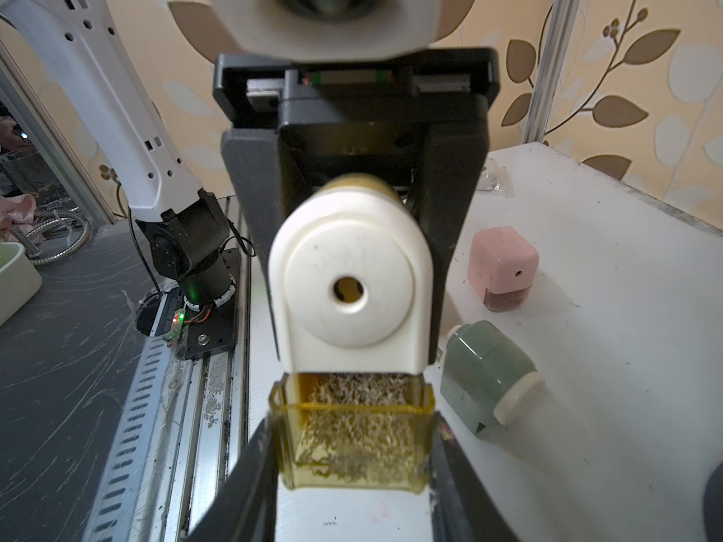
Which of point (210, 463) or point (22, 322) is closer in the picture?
point (210, 463)

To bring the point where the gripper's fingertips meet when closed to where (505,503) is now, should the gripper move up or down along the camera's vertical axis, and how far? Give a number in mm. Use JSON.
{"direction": "down", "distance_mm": 126}

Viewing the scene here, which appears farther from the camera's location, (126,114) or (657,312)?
(657,312)

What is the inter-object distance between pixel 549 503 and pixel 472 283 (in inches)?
9.03

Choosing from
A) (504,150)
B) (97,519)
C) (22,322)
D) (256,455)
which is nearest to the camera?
(256,455)

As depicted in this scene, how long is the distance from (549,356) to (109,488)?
458mm

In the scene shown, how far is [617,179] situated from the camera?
0.602m

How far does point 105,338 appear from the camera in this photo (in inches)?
16.30

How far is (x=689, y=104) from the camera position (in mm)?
476

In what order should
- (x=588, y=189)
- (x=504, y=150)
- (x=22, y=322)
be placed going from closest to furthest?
(x=22, y=322)
(x=588, y=189)
(x=504, y=150)

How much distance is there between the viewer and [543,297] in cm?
40.2

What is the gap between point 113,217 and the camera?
643 mm

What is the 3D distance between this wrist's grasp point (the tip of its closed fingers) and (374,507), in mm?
211

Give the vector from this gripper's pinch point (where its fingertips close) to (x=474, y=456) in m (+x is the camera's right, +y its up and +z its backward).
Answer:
(0.103, -0.106, -0.182)

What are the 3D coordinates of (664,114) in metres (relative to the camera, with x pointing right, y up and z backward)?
(0.499, 0.240, -0.509)

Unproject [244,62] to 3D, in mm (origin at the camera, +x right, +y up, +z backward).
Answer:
(-41, 67, -103)

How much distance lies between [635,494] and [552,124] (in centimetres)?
71.8

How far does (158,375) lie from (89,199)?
1.501 ft

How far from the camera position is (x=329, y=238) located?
79mm

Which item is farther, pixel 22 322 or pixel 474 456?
pixel 22 322

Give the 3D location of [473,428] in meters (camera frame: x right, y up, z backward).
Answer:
(0.103, -0.135, -0.285)

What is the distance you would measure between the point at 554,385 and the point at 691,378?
5.13 inches

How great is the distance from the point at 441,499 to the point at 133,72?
374mm

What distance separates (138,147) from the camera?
28.4 cm

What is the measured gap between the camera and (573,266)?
43.8cm

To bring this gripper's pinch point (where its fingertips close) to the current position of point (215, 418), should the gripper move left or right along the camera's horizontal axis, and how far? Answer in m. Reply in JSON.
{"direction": "left", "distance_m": 0.154}

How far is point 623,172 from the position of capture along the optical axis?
1.930 feet
